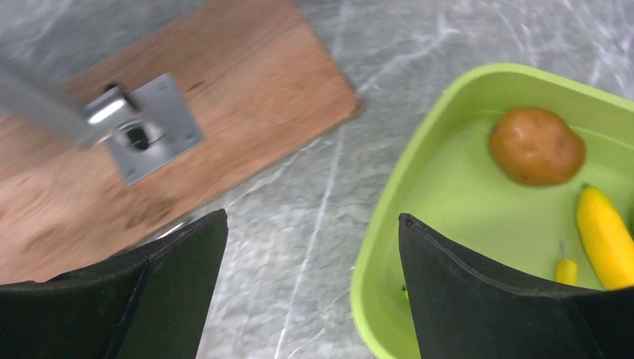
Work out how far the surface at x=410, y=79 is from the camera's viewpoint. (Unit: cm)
approximately 36.9 cm
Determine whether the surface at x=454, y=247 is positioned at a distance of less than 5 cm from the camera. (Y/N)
N
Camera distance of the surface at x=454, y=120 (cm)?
approximately 31.6 cm
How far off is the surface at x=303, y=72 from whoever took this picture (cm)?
approximately 36.7 cm
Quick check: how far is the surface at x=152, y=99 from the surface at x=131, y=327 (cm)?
approximately 35.4 cm
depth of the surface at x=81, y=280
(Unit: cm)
approximately 6.9 cm
